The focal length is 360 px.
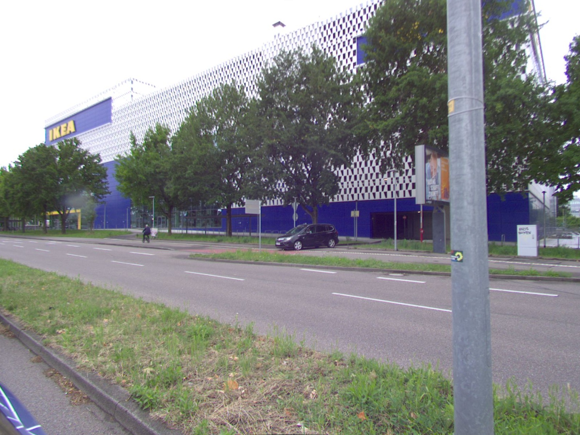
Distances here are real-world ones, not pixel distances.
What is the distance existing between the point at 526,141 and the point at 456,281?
14140 millimetres

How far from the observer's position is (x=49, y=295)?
6756 mm

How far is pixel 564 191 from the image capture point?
2087 cm

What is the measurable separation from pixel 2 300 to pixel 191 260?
11.8 metres

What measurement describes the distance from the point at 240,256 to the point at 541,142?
1948cm

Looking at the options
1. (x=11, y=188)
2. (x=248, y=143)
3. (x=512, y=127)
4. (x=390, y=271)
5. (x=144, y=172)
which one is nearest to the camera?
(x=390, y=271)

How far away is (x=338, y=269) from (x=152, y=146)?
120 feet

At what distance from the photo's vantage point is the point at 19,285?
8074mm

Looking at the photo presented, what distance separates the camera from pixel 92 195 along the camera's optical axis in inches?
2458

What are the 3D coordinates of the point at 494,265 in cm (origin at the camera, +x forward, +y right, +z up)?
(1399, 794, -179)

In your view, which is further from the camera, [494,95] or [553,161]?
[553,161]

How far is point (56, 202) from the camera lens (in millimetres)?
60363

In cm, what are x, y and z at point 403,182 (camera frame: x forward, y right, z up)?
(4083, 1281, 388)

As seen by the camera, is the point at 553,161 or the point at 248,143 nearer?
the point at 553,161

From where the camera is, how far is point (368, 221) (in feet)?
141

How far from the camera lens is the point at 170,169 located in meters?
36.7

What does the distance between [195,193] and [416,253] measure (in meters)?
27.7

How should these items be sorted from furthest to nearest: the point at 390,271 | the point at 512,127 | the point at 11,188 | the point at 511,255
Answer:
the point at 11,188 → the point at 512,127 → the point at 511,255 → the point at 390,271

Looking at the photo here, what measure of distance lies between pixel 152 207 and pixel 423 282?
42.7 metres

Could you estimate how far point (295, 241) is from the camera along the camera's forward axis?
22.9 m

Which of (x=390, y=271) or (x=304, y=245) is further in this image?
(x=304, y=245)

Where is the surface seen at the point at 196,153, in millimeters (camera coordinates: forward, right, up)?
(34262, -8852, 5938)

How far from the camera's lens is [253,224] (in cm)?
5466
